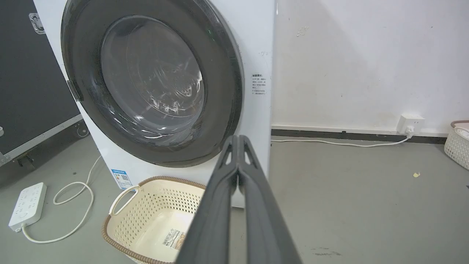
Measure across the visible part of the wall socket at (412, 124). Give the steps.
Real size ≈ 11.1 cm
Edge pixels: (398, 123), (422, 125)
Size in pixels = sqrt((422 - 398)^2 + (125 - 123)^2) = 24 px
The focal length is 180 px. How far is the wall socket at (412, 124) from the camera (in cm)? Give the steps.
Distance = focal length * real size / size in pixels = 180 * 11.1 / 24 = 83.2 cm
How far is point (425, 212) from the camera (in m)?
0.591
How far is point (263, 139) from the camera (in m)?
0.470
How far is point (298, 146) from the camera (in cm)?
97.6
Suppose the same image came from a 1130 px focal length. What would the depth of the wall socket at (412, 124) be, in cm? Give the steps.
Distance = focal length * real size / size in pixels = 1130 * 11.1 / 24 = 522.6 cm
